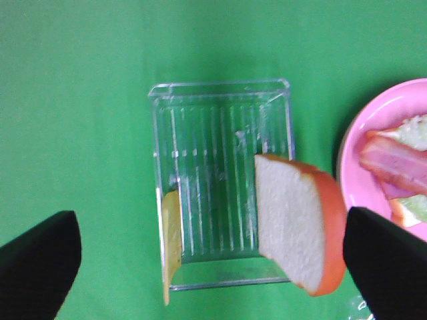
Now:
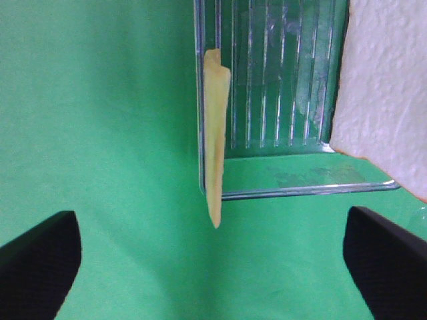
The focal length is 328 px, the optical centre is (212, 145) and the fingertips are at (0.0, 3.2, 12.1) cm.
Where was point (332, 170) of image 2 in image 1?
[257, 269]
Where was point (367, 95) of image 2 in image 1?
[268, 217]
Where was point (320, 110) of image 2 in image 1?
[249, 227]
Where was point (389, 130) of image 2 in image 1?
[278, 239]
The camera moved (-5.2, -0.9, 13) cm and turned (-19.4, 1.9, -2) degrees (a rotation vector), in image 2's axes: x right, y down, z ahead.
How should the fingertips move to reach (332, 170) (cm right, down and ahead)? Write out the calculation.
Same point in image 1: (257, 269)
Lens distortion: small
Corrected for the turn = (257, 269) rotated by (19.4, -1.9, 2) degrees = (241, 153)
Disparity in x = 241 - 332 = -91 px
Pixels from centre = 241 - 212 = 29 px
Depth = (focal length * move right - pixels from centre * move ahead) / disparity = (328 * (-5.2) - 29 * 13) / (-91) = (-1705.6 - 377) / (-91) = -2082.6 / (-91) = 22.9 cm
Right of the camera = (x - centre x) * depth / focal length = (332 - 212) * 22.9 / 328 = 8.4 cm
Down from the camera = (y - centre y) * depth / focal length = (170 - 145) * 22.9 / 328 = 1.7 cm
Offset = (right, down, depth) - fingertips = (8.4, 1.7, 22.9) - (0.0, 3.2, 12.1) = (8.4, -1.5, 10.8) cm
Would the fingertips close on that exact spot? no
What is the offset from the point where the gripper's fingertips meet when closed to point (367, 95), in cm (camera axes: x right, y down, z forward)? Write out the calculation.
Same point in image 1: (268, 217)
Lens distortion: small
Corrected for the turn = (268, 217) rotated by (19.4, -1.9, 2) degrees = (255, 106)
Disparity in x = 255 - 367 = -112 px
Pixels from centre = 255 - 212 = 43 px
Depth = (focal length * move right - pixels from centre * move ahead) / disparity = (328 * (-5.2) - 43 * 13) / (-112) = (-1705.6 - 559) / (-112) = -2264.6 / (-112) = 20.2 cm
Right of the camera = (x - centre x) * depth / focal length = (367 - 212) * 20.2 / 328 = 9.5 cm
Down from the camera = (y - centre y) * depth / focal length = (95 - 145) * 20.2 / 328 = -3.1 cm
Offset = (right, down, depth) - fingertips = (9.5, -3.1, 20.2) - (0.0, 3.2, 12.1) = (9.5, -6.3, 8.1) cm
Would the fingertips close on that exact spot? no
